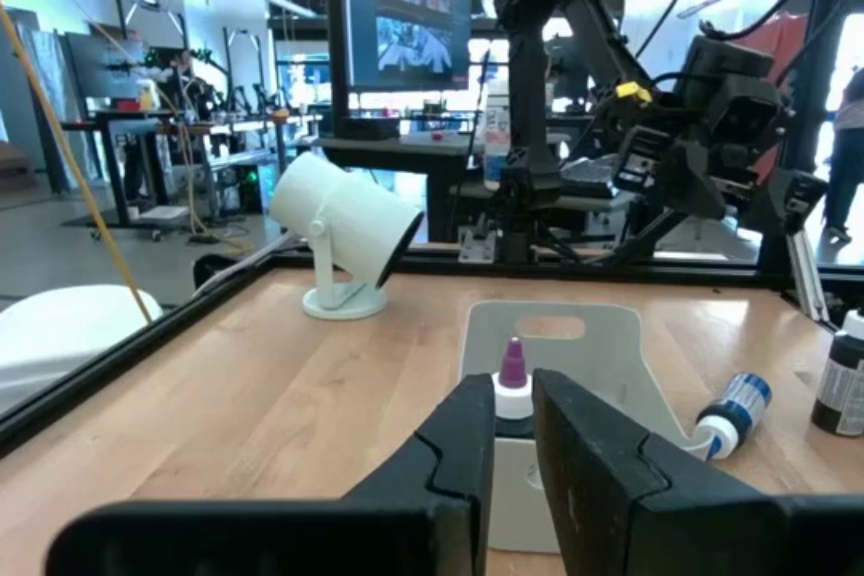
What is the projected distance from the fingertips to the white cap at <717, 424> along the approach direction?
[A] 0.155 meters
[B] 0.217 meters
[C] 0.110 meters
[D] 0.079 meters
B
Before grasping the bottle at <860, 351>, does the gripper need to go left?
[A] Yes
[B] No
B
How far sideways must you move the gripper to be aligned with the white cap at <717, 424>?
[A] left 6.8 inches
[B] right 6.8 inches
B
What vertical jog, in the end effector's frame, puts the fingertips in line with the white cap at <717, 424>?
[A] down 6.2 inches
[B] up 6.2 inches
A
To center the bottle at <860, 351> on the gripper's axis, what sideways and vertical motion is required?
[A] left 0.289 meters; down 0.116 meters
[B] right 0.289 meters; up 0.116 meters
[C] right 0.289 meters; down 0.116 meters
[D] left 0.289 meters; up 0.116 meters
C
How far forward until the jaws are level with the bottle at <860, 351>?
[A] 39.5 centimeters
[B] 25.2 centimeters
B
